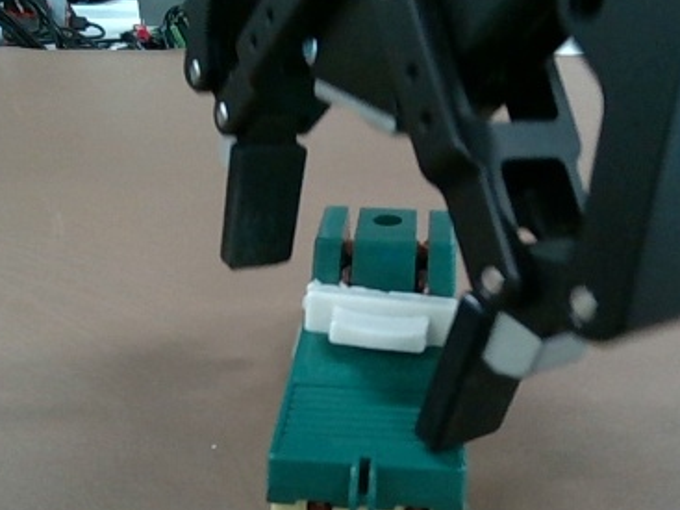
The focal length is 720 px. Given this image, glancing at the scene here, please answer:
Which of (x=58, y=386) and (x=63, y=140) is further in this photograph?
(x=63, y=140)

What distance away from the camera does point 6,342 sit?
250 millimetres

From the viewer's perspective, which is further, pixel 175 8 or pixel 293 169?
pixel 175 8

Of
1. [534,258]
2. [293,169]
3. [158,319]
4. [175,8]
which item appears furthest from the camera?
[175,8]

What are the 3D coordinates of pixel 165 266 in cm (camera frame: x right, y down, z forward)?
(-7.2, 0.5, 30.3)

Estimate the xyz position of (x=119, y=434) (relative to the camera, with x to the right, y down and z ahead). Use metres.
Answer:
(-0.063, 0.051, 0.202)

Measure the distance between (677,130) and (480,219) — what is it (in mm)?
37

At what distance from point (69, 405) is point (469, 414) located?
0.424ft

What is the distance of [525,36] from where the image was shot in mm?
127

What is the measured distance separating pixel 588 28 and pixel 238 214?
0.377 ft

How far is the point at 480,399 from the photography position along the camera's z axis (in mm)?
146

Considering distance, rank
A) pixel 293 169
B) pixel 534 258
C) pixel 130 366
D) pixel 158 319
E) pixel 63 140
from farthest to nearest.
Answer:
pixel 63 140 → pixel 158 319 → pixel 130 366 → pixel 293 169 → pixel 534 258

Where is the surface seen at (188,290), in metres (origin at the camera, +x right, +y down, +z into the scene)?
(-0.059, 0.014, 0.284)

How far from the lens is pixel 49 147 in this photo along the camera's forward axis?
17.84 inches

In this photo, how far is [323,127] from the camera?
0.490m

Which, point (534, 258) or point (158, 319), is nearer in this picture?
point (534, 258)

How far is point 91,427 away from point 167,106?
375mm

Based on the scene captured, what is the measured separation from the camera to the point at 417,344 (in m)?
0.167

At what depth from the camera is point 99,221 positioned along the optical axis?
1.142 ft

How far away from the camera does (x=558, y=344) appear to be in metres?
0.129

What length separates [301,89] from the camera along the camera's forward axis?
184 mm

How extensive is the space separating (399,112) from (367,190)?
24.1 centimetres
